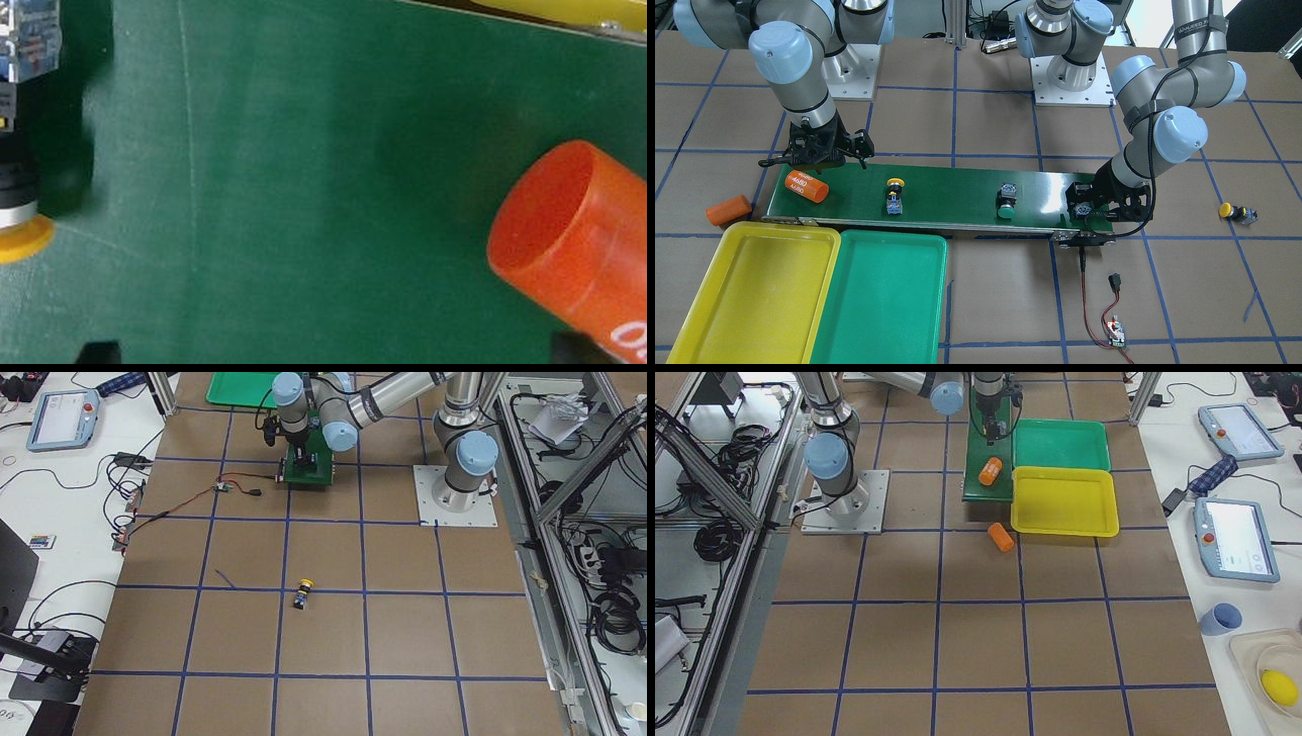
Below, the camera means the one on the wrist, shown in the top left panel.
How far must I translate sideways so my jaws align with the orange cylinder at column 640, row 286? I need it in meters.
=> Right 0.082 meters
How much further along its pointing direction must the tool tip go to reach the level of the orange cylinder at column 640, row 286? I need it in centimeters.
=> 2.3 centimeters
